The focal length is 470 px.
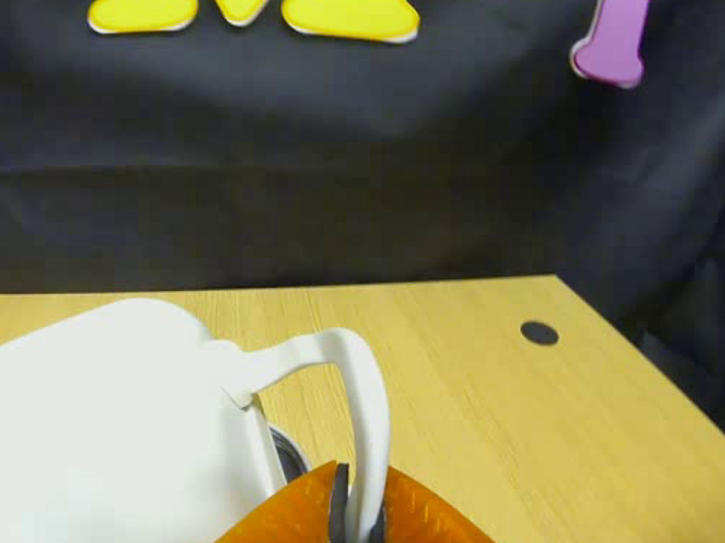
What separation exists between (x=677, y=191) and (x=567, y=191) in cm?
23.6

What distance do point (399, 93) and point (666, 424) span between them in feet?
1.71

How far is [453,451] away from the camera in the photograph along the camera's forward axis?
0.38 metres

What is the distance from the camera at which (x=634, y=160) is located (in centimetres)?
58.1

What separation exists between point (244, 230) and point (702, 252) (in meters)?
0.75

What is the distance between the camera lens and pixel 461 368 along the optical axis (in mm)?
477

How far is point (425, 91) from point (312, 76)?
0.412 feet

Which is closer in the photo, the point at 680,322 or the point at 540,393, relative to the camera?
the point at 540,393

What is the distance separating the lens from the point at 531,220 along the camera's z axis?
0.60 metres

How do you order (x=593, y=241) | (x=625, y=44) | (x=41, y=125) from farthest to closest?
(x=593, y=241) → (x=625, y=44) → (x=41, y=125)

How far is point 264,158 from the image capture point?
18.22 inches

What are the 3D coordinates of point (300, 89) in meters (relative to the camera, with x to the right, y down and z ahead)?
(-0.063, -0.212, 0.434)

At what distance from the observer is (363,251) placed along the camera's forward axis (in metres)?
0.56

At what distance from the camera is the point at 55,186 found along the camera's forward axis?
41.0 centimetres

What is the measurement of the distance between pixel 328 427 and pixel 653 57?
68.4 centimetres

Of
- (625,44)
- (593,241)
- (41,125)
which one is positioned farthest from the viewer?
(593,241)

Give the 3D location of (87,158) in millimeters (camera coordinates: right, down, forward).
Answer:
(-288, -135, 408)

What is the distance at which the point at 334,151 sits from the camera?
47.9 cm

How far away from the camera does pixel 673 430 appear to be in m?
0.41

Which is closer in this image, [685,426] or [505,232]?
[685,426]

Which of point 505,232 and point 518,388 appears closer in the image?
point 518,388

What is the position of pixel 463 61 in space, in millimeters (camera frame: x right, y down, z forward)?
(111, -266, 455)

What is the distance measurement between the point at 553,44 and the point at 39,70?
0.58 metres
